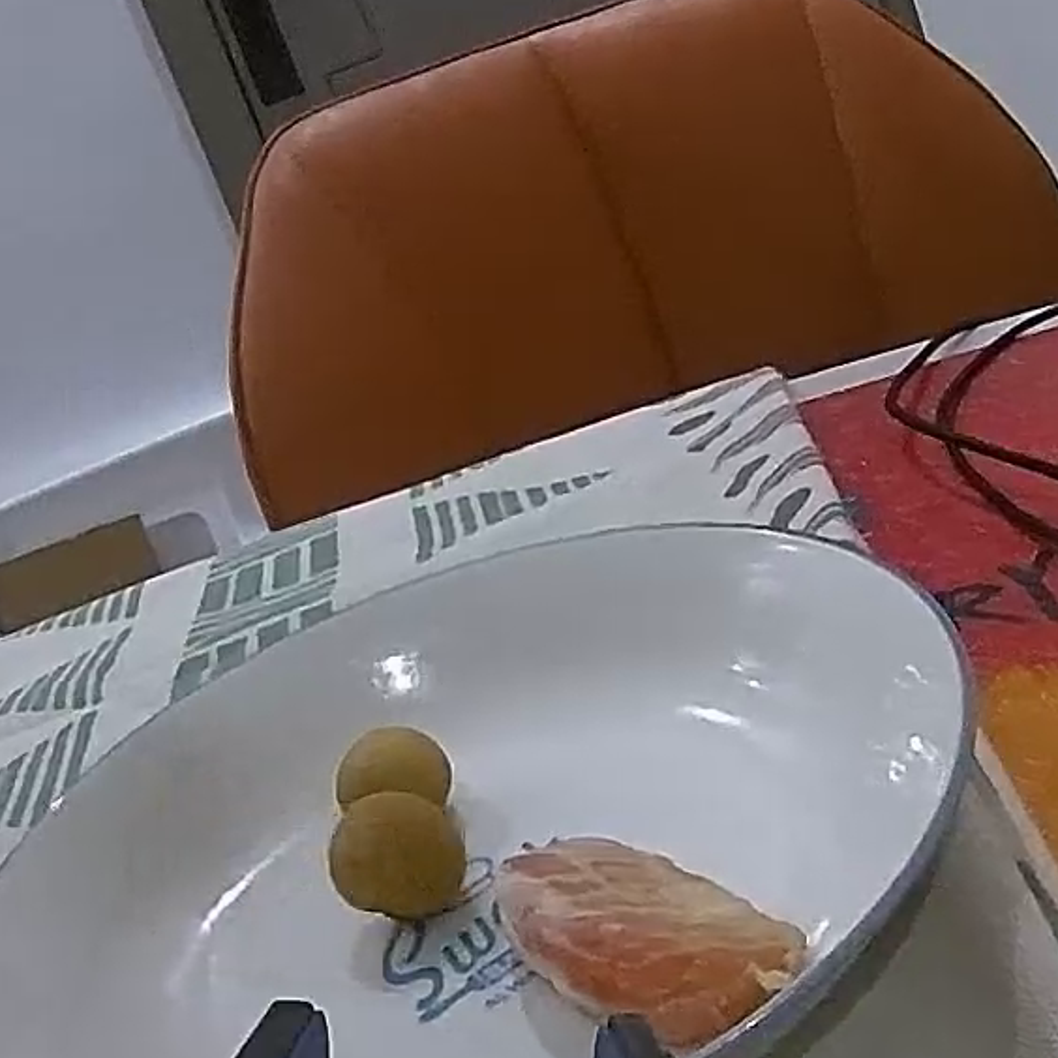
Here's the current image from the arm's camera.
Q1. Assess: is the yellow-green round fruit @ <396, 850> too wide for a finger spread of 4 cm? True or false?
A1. False.

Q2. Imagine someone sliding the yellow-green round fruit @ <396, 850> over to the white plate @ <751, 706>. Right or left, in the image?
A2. Right.

